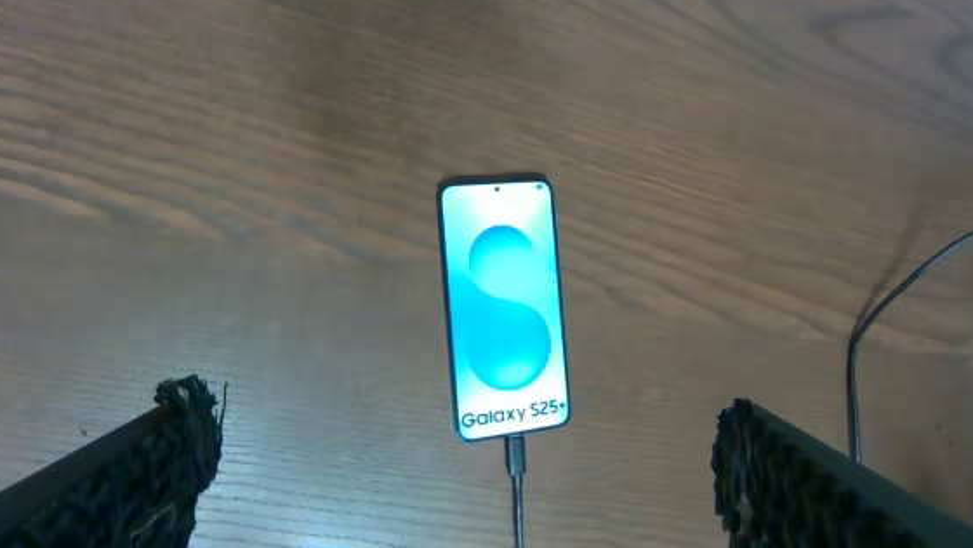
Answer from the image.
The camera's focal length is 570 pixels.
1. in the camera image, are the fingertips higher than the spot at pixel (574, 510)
Yes
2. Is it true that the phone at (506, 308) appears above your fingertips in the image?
Yes
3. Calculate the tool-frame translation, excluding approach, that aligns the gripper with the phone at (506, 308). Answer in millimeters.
25 millimeters to the right; 124 millimeters down
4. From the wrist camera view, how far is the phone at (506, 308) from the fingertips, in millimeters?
About 260 millimeters
